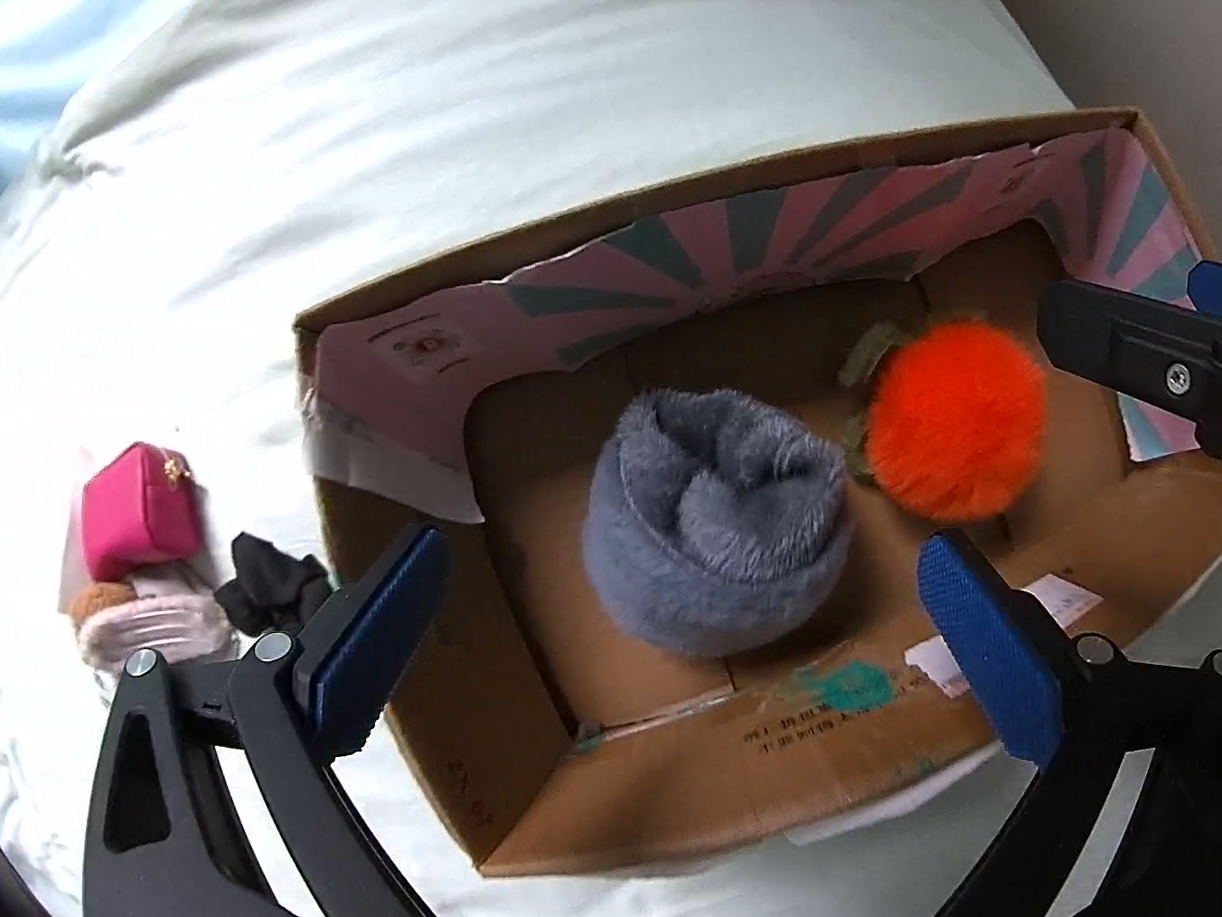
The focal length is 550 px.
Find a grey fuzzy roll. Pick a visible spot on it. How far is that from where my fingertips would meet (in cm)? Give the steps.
Where the fingertips would meet: at (678, 532), depth ≈ 13.1 cm
Grey fuzzy roll: at (714, 524), depth ≈ 13.7 cm
Ahead = object depth − fingertip depth = 13.7 − 13.1 = 0.6 cm
Right of the fingertips ≈ 0.9 cm
Down from the fingertips ≈ 0.0 cm
Total distance = √(ahead² + right² + down²) = √(0.6² + 0.9² + 0.0²) = 1.1 cm
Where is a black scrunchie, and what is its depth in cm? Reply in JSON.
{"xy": [267, 583], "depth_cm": 17.2}
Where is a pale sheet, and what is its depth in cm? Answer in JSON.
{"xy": [506, 45], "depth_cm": 24.1}
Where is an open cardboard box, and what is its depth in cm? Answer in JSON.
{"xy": [732, 181], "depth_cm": 12.9}
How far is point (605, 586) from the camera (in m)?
0.158
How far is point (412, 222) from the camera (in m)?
0.221
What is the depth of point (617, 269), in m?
0.147
